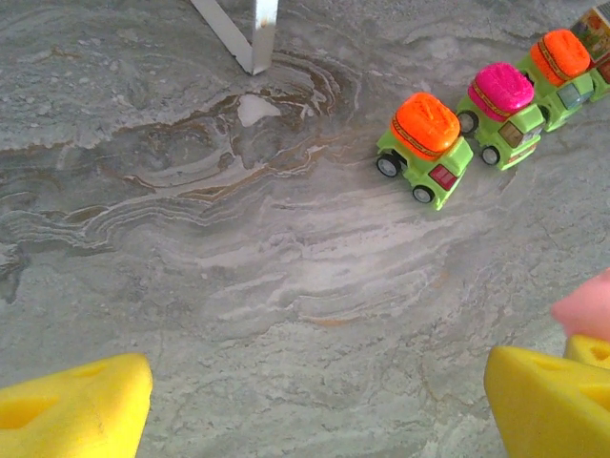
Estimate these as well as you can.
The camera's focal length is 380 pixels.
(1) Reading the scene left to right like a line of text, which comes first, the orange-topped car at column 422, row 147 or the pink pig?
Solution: the orange-topped car
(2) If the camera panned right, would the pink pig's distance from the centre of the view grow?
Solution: no
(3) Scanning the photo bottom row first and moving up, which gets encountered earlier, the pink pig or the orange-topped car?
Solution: the pink pig
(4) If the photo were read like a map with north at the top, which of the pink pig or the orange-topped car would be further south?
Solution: the pink pig
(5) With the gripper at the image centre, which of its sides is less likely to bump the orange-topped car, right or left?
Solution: left
